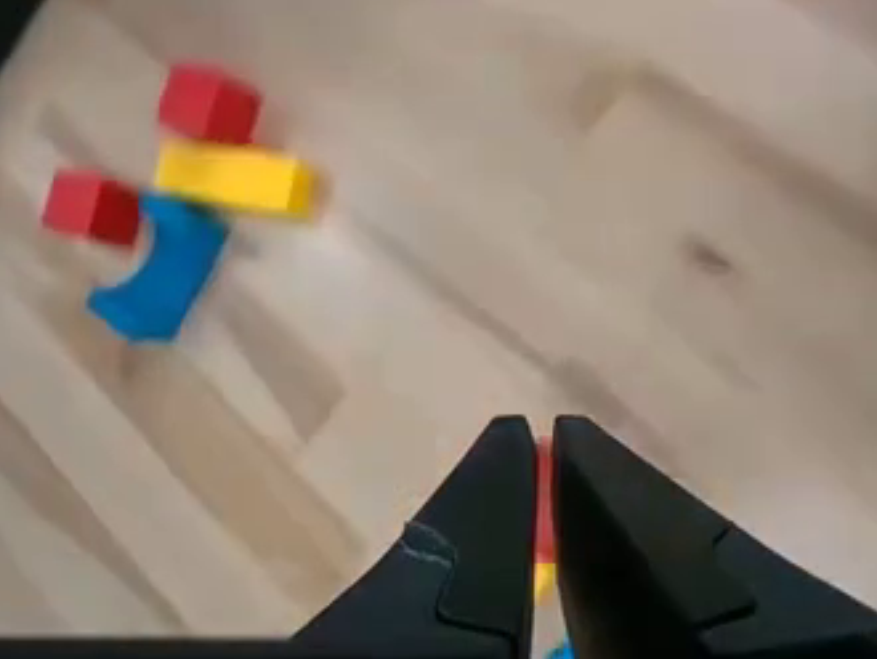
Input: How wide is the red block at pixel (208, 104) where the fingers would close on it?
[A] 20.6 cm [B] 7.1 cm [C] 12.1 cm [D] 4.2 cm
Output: D
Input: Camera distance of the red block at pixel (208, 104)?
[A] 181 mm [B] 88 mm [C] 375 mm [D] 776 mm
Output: C
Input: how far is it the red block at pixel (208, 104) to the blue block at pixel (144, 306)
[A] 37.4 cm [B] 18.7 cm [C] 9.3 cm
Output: C
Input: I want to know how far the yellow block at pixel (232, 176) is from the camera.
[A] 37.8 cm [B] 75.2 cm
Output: A
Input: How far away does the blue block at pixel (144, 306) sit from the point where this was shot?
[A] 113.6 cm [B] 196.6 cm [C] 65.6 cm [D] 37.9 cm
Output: D
